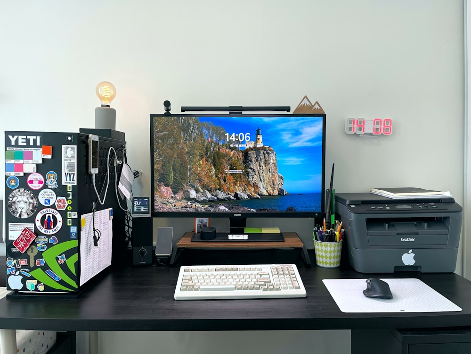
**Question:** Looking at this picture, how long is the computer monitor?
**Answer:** I make the computer monitor about 0.67 m.

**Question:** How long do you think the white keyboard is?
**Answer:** That's around 0.39 m.

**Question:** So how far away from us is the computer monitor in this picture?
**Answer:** 1.53 m, roughly.

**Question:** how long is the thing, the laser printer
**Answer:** Estimated 0.41 m.

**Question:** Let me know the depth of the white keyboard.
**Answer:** The camera is 1.23 m from the white keyboard.

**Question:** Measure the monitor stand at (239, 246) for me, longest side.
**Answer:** Estimated 0.49 m.

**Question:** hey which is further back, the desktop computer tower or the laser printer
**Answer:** The laser printer is farther.

